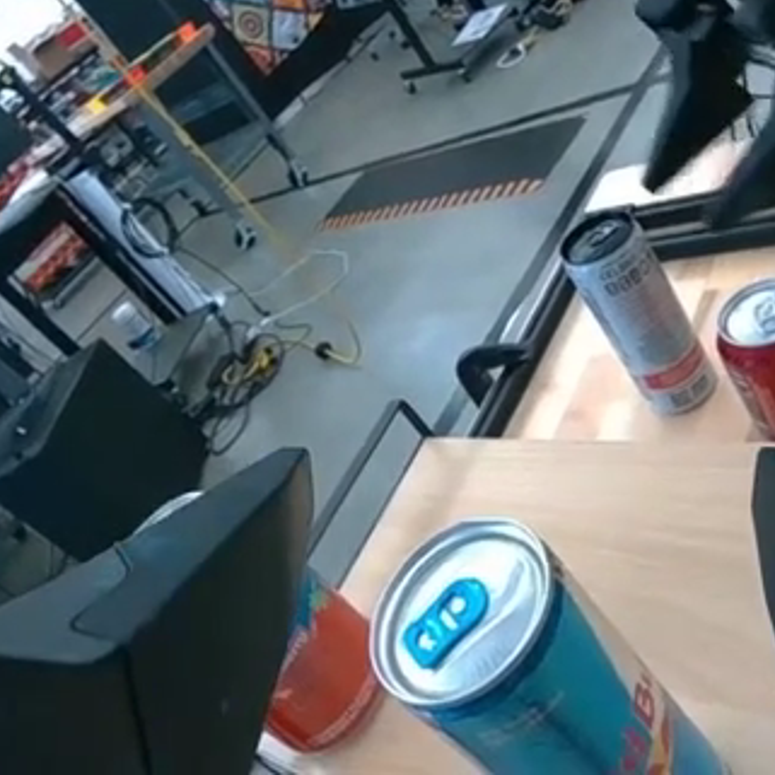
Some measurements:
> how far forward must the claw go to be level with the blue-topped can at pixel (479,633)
Around 54 millimetres forward.
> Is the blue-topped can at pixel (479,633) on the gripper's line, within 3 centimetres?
No
